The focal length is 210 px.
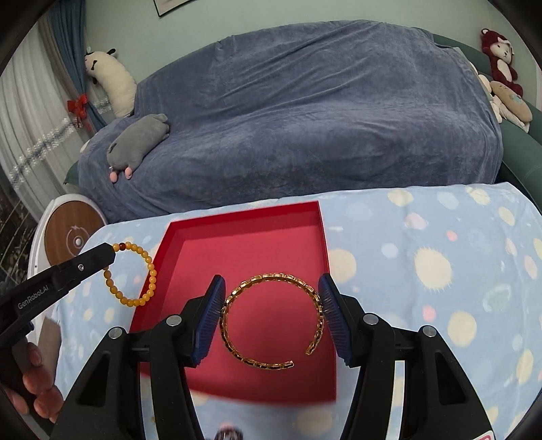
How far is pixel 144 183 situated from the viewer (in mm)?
846

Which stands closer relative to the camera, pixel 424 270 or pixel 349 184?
pixel 424 270

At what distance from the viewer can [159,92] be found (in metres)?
1.059

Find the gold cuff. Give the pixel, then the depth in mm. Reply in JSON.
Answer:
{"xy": [271, 322], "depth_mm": 227}

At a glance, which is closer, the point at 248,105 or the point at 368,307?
the point at 368,307

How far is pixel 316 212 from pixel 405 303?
171mm

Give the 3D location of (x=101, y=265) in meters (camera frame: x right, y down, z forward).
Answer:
(-0.135, 0.029, 0.124)

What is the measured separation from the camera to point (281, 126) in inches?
28.66

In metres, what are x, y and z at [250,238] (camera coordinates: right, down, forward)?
(-0.033, 0.016, 0.324)

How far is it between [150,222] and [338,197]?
1.364ft

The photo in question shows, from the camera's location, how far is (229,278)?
282 millimetres

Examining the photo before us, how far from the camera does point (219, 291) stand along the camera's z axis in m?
0.102

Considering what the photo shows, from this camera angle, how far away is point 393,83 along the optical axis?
0.710 meters

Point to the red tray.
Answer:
(322, 237)

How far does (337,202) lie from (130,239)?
0.455m

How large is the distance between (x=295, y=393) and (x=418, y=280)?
0.639ft

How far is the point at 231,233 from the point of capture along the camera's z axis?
1.089ft

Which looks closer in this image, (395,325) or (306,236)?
(395,325)

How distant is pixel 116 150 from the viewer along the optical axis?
81.2 cm
